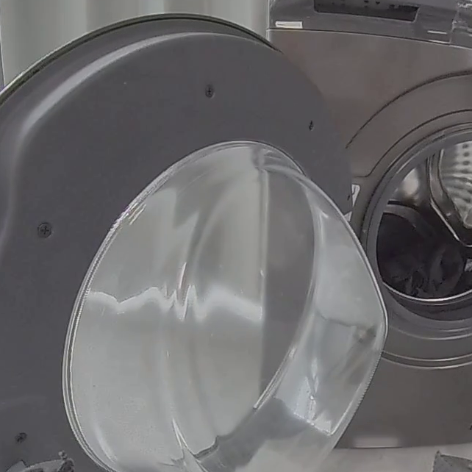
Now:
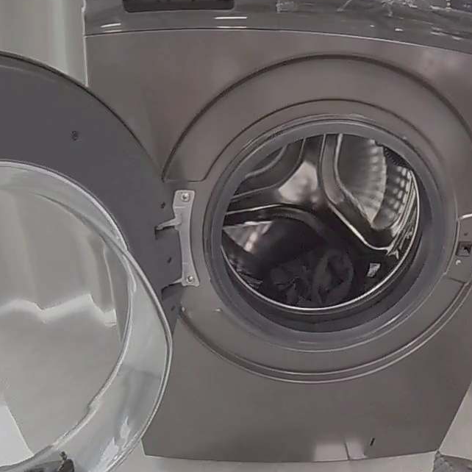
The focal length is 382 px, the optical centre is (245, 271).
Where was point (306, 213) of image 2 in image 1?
[409, 210]
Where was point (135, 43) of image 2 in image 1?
[320, 41]
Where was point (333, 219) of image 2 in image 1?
[433, 216]
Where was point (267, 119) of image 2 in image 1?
[431, 124]
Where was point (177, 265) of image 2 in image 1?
hidden
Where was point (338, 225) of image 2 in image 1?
[437, 221]
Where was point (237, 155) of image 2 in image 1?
[404, 155]
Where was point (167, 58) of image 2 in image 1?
[351, 60]
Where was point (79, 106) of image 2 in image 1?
[316, 98]
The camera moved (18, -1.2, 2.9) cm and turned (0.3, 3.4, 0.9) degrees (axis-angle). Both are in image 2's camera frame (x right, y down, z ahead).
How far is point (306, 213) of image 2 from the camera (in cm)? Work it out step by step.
In image 1: (409, 210)
Lens distortion: too large to triangulate
Depth ≈ 76.0 cm
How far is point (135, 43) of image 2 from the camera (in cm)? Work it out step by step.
In image 1: (320, 41)
Lens distortion: too large to triangulate
Depth ≈ 37.0 cm
